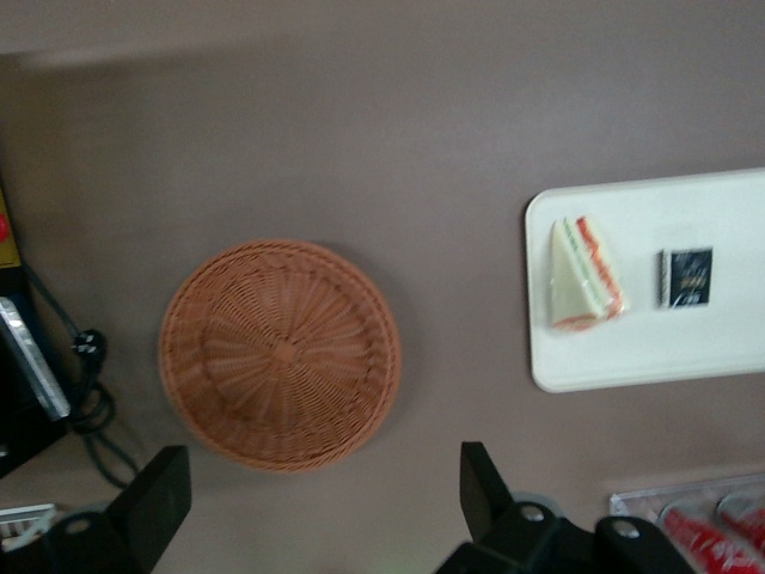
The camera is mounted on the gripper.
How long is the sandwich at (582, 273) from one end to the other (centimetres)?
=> 14.1 centimetres
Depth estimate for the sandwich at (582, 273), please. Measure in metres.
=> 0.605 metres
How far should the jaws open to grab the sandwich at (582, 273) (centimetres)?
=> 8.0 centimetres
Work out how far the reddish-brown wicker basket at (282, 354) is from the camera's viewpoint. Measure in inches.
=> 23.8 inches
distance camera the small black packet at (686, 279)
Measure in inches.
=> 23.2 inches
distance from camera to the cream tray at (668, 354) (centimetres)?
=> 63.0 centimetres
